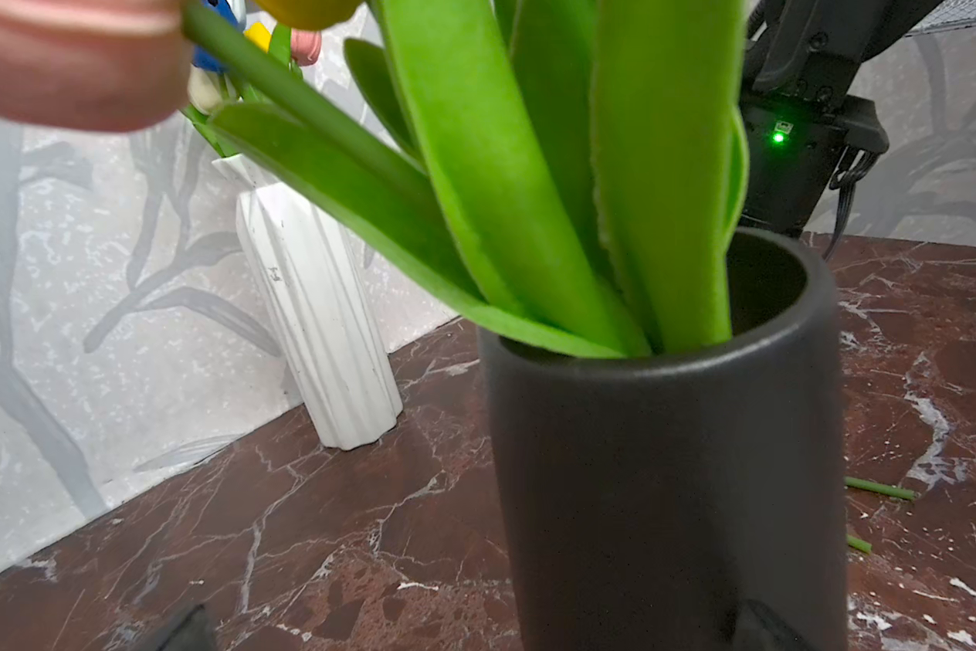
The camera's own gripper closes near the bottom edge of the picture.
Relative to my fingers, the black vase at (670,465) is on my right.
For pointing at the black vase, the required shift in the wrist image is up.
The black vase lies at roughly 8.3 cm from the camera.
